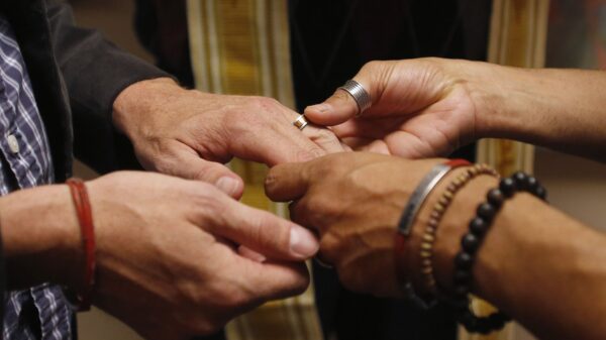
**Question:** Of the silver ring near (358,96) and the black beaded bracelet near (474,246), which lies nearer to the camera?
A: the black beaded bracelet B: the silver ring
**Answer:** A

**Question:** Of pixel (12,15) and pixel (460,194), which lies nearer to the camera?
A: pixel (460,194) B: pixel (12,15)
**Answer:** A

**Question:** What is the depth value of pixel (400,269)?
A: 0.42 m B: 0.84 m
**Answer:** A

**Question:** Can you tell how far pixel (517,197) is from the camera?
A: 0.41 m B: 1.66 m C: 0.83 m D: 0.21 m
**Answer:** A

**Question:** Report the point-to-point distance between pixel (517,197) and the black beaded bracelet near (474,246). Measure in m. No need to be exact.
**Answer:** 0.03 m.

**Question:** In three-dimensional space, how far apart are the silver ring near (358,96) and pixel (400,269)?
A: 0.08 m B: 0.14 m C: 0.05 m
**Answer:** B

